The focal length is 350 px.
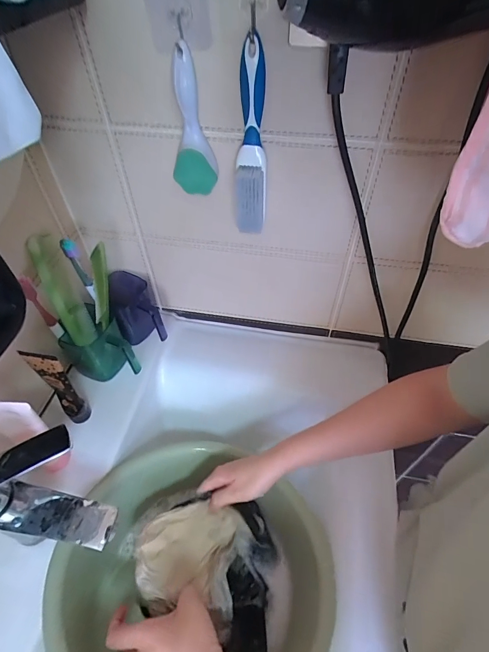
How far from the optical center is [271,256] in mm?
495

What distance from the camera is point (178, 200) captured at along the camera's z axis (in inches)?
18.58

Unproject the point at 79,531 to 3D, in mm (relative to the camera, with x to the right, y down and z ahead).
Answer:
(-154, 191, 329)

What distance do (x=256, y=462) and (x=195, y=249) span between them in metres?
0.305

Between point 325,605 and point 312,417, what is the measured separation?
246 millimetres

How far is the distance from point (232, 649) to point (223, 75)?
0.626m

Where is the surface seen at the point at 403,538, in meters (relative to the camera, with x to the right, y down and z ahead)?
(0.184, 0.246, 0.410)

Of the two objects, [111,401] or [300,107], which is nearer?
[300,107]

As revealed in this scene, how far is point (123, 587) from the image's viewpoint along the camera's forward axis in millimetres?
489

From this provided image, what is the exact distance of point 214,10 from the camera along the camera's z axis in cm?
31.3

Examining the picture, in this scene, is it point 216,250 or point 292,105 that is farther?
point 216,250

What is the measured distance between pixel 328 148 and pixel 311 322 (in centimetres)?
28.5

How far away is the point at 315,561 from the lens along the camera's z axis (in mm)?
425

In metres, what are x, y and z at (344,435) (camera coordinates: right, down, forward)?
(0.118, 0.130, 0.419)

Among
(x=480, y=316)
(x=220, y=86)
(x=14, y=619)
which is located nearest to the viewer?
(x=220, y=86)

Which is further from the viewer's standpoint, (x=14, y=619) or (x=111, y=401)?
(x=111, y=401)

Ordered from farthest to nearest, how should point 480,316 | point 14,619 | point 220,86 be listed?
1. point 480,316
2. point 14,619
3. point 220,86

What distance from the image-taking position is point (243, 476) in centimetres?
43.9

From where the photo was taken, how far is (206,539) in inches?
17.49

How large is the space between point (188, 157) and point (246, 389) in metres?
0.358

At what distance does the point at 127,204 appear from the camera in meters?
0.480

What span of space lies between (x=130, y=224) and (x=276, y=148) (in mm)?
232

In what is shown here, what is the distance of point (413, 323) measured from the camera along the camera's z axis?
1.826ft
